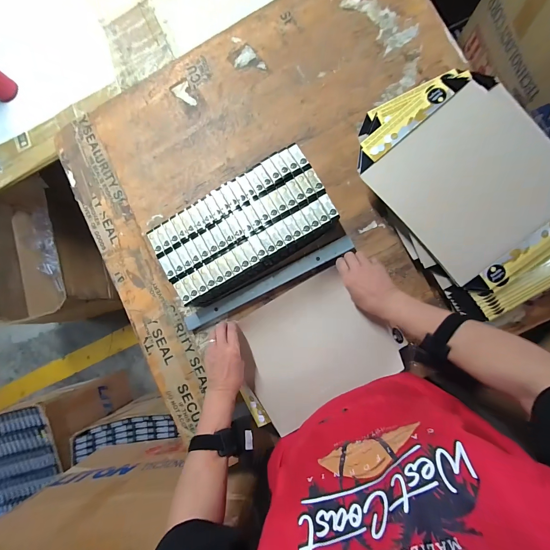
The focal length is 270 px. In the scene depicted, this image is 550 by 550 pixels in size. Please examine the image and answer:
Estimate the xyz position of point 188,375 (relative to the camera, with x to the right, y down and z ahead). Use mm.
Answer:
(-189, 222, 585)

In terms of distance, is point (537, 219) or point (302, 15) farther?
point (302, 15)

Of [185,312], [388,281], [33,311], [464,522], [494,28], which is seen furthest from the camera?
[33,311]

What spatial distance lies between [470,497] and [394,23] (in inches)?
32.34

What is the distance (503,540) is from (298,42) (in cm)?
83.9

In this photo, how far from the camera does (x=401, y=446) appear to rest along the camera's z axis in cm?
24.4

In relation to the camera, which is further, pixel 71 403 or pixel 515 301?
pixel 71 403

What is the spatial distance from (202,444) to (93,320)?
1.30 metres

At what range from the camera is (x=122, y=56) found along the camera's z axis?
2.347 ft

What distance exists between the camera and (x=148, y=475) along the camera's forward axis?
639mm

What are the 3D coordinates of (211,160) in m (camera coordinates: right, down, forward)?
(-0.145, -0.256, 0.625)

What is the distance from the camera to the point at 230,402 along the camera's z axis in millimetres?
456

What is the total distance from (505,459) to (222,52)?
846 mm

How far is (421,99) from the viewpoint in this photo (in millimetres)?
508

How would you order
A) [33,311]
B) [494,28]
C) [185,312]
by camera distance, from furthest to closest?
[33,311] → [494,28] → [185,312]

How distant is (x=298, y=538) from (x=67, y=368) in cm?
166.7

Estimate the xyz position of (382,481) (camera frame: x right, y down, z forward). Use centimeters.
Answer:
(9.2, 17.7, 22.7)

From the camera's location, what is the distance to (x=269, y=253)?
0.51 m

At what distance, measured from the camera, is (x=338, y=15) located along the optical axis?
632mm

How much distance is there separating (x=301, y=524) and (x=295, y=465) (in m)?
0.08

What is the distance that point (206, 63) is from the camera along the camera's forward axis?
649mm

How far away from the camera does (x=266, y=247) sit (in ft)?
1.67

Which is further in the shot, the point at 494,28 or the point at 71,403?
the point at 71,403
